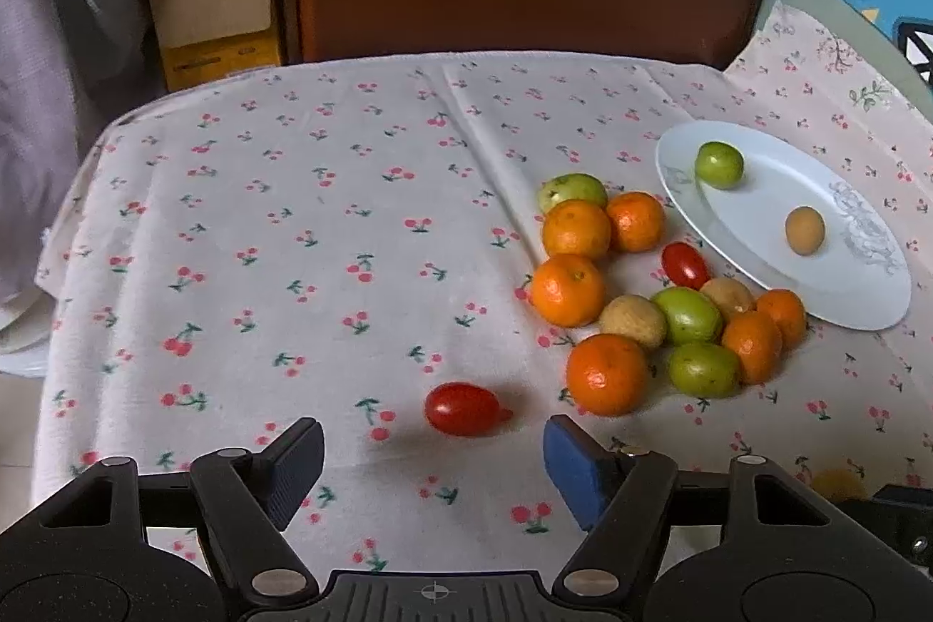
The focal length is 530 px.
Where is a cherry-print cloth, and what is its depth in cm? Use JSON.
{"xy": [267, 248], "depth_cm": 24.7}
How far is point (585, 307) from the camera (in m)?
0.214
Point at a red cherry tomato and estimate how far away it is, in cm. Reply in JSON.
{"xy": [461, 409], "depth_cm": 18.1}
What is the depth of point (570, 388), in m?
0.193
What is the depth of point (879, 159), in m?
0.324
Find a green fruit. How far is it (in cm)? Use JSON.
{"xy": [695, 319], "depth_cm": 20.7}
